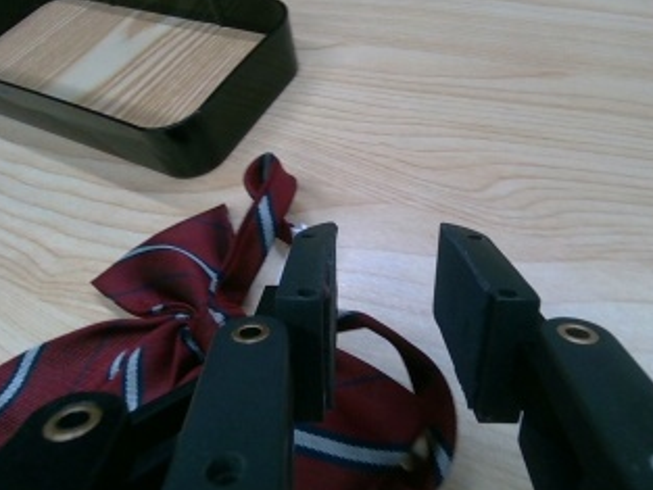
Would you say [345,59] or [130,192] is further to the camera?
[345,59]

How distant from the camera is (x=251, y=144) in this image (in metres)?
0.212

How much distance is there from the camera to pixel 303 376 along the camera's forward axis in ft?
0.255

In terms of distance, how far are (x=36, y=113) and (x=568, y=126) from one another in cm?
25.0

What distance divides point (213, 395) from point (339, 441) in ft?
0.190

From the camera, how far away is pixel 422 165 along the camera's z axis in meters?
0.188

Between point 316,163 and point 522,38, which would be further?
point 522,38

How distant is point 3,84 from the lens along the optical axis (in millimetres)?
219

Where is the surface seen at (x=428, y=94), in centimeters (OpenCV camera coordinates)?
(4.8, -7.1, 21.1)

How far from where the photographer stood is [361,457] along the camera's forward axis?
0.108m

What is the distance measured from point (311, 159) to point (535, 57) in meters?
0.120

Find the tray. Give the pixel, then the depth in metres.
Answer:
(222,111), 0.194 metres

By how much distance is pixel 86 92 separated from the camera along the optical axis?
9.48 inches

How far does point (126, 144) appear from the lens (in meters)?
0.204

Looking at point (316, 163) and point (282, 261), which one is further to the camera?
point (316, 163)

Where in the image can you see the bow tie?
[167, 282]

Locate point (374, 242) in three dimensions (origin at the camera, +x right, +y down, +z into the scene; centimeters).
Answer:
(1.8, -0.1, 17.1)

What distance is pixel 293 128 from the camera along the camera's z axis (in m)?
0.213
